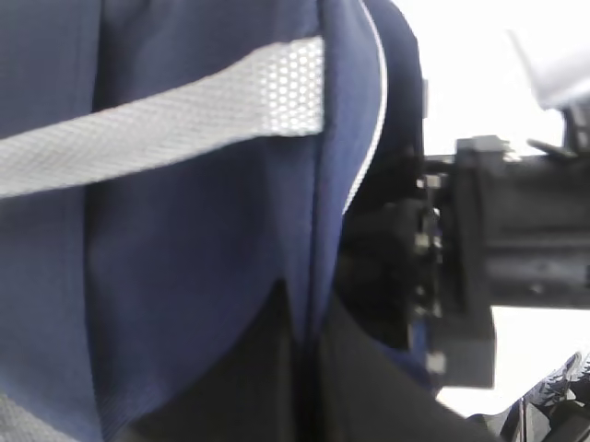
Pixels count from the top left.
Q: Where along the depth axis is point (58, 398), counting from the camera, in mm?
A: About 132 mm.
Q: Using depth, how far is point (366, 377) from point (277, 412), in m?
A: Roughly 0.02 m.
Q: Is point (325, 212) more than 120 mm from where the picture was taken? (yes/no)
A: No.
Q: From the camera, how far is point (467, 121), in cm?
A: 41 cm, roughly.
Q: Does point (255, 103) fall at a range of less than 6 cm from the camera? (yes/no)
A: No.
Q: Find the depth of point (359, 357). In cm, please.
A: The camera is 8 cm from point (359, 357).
